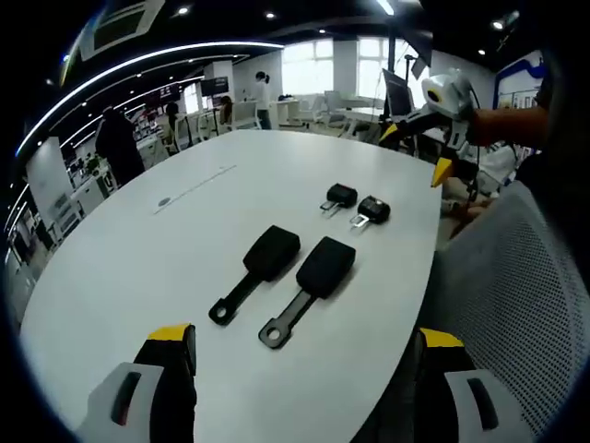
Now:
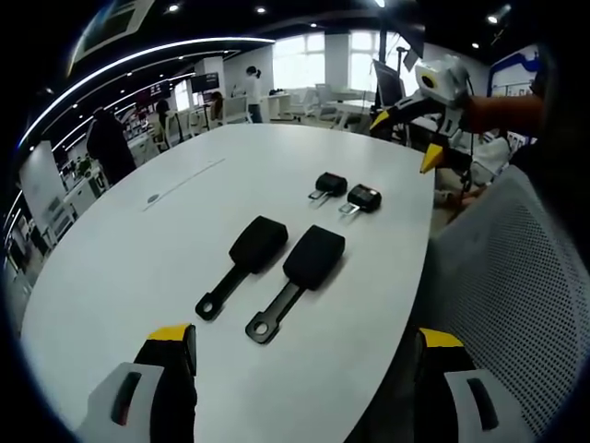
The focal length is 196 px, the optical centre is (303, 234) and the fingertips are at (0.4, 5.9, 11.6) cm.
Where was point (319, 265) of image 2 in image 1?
[330, 275]
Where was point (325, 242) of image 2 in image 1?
[337, 253]
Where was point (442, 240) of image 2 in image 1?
[449, 252]
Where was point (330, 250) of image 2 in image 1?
[341, 261]
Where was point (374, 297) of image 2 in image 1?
[382, 306]
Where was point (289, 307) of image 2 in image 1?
[300, 314]
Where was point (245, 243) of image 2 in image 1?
[259, 251]
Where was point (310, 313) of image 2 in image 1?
[320, 320]
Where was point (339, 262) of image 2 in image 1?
[349, 272]
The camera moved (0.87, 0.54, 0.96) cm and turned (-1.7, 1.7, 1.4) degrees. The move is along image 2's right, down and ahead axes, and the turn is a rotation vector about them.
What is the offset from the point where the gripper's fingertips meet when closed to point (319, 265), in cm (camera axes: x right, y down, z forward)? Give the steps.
Match in image 1: (330, 275)
Lens distortion: small
With the camera's turn undone = (330, 275) rotated by (1.7, -1.7, -1.4) degrees = (325, 268)
Disparity in x = 325 - 319 = 6 px, too small to triangulate
Estimated depth: about 21.6 cm
Right of the camera = (x - centre x) * depth / focal length = (319 - 303) * 21.6 / 196 = 1.8 cm
Down from the camera = (y - centre y) * depth / focal length = (265 - 234) * 21.6 / 196 = 3.4 cm
From the fingertips = (right, down, depth) - fingertips = (1.8, 3.4, 21.6) - (0.4, 5.9, 11.6) = (1.4, -2.5, 10.0) cm
Is that point where the fingertips would close? no
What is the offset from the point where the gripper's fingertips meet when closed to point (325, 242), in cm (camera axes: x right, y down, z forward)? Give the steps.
Match in image 1: (337, 253)
Lens distortion: small
With the camera's turn undone = (337, 253) rotated by (1.7, -1.7, -1.4) degrees = (331, 246)
Disparity in x = 331 - 325 = 6 px, too small to triangulate
Estimated depth: about 23.3 cm
Right of the camera = (x - centre x) * depth / focal length = (325 - 303) * 23.3 / 196 = 2.6 cm
Down from the camera = (y - centre y) * depth / focal length = (242 - 234) * 23.3 / 196 = 1.0 cm
From the fingertips = (right, down, depth) - fingertips = (2.6, 1.0, 23.3) - (0.4, 5.9, 11.6) = (2.2, -4.9, 11.7) cm
Is that point where the fingertips would close? no
